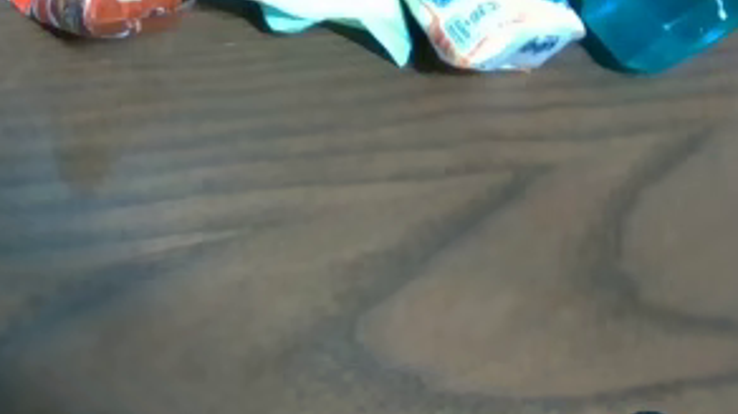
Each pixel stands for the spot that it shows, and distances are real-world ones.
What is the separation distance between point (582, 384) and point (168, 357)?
119 millimetres

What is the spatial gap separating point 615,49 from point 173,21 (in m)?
0.159

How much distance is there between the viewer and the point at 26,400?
17.7 cm

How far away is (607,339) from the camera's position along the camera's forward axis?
0.260 meters

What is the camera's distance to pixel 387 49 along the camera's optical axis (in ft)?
0.865

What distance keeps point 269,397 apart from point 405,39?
123mm

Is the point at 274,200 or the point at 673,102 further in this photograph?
the point at 673,102

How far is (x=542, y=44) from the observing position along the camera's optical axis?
279 millimetres

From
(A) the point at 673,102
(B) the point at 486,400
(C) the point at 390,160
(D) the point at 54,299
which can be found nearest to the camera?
(D) the point at 54,299

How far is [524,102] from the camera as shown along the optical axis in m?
0.292

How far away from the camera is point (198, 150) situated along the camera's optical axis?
0.743 feet

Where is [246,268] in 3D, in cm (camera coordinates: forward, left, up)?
(21.7, 3.3, -1.6)

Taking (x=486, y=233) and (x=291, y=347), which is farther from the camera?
(x=486, y=233)

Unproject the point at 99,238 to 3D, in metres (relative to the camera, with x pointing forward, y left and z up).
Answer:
(0.202, 0.069, -0.008)

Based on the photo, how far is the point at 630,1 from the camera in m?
0.300

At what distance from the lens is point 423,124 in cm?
26.7

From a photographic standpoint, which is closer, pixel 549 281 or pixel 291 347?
pixel 291 347

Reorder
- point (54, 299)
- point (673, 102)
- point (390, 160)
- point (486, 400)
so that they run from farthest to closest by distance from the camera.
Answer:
point (673, 102)
point (390, 160)
point (486, 400)
point (54, 299)

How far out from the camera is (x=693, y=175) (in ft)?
1.018

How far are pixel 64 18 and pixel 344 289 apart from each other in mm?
106

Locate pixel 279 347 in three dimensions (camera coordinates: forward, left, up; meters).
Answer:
(0.211, 0.024, -0.036)

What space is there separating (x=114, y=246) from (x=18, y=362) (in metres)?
0.038

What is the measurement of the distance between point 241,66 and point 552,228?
0.109 m
